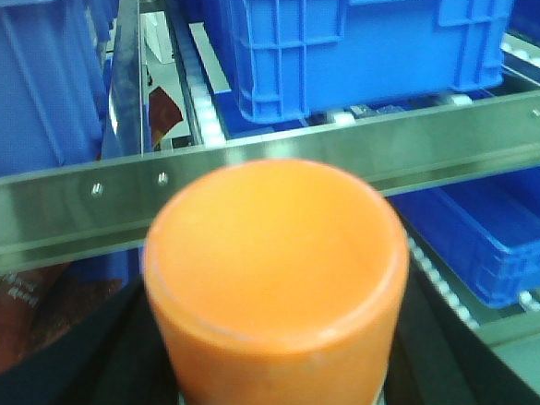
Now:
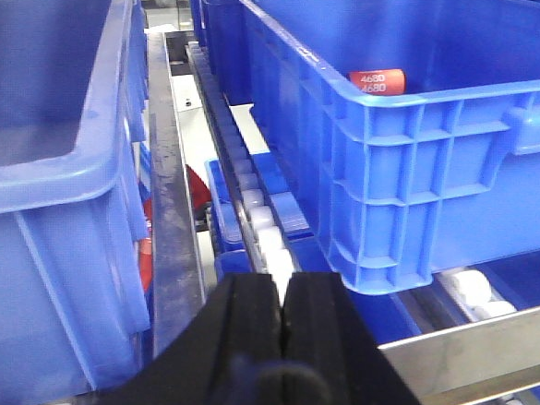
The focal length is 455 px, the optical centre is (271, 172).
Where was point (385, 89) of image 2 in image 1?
out of view
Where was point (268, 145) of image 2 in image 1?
[214, 48]
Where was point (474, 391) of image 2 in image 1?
hidden
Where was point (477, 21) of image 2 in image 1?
out of view
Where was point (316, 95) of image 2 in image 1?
out of view
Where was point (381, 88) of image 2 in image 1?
out of view
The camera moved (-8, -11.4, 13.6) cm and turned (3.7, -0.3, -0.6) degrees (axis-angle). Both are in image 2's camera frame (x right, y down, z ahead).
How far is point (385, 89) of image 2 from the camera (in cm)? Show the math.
Match in image 1: out of view, so can't triangulate
Depth ≈ 69.4 cm
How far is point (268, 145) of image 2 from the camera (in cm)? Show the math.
Match in image 1: (214, 48)
Lens distortion: small
Corrected for the turn = (214, 48) rotated by (-3.7, 0.3, 0.6) degrees = (218, 79)
Disparity in y = 79 - 145 = -66 px
Pixels from centre = 79 - 172 = -93 px
Depth = (focal length × move down - pixels from centre × move ahead) / disparity = (455 × (-11.4) - (-93) × 13.6) / (-66) = (-5187 - (-1264.8)) / (-66) = -3922.2 / (-66) = 59.4 cm
